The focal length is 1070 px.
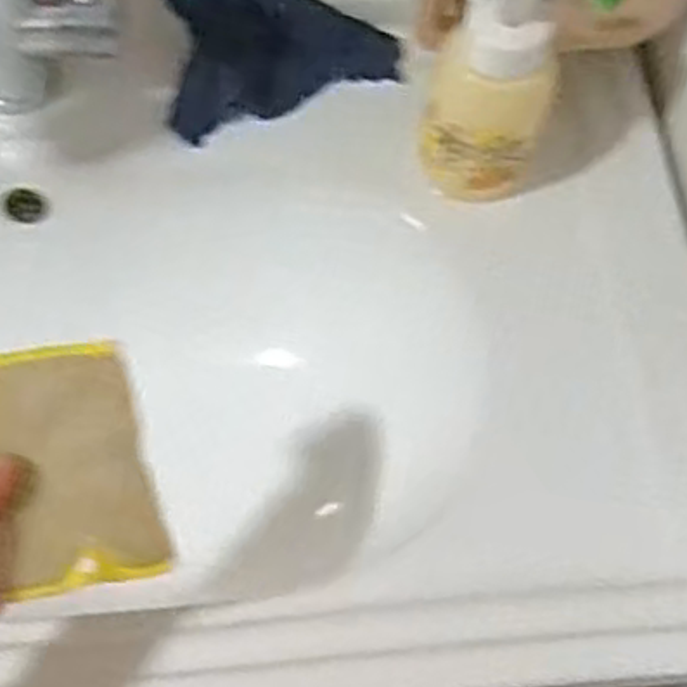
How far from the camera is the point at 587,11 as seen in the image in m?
0.665

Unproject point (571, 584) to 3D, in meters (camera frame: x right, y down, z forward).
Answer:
(0.118, 0.125, 0.561)

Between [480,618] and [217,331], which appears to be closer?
[480,618]

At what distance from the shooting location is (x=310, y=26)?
700 millimetres

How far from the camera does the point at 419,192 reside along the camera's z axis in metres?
0.708

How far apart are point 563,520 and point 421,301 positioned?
0.181m

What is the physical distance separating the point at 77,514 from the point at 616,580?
10.98 inches

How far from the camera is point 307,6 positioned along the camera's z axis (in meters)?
0.697

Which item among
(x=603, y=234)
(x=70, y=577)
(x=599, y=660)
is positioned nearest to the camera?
(x=70, y=577)

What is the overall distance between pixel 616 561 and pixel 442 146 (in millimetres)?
254

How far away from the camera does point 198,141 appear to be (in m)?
0.695

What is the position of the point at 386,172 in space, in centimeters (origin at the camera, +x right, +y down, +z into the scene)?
(2.8, -11.2, 71.1)

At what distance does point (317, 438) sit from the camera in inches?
26.89

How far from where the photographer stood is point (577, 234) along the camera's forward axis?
68.0 centimetres

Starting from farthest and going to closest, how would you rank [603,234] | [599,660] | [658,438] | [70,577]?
[603,234], [658,438], [599,660], [70,577]

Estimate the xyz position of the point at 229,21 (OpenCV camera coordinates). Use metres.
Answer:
(-0.073, -0.204, 0.686)

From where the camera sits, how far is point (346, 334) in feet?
2.302

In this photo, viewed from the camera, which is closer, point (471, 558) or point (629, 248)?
point (471, 558)

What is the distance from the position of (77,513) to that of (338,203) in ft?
1.061

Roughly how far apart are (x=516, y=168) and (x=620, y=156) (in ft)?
0.305

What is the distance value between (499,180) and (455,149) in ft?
0.116

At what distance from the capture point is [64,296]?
694 mm
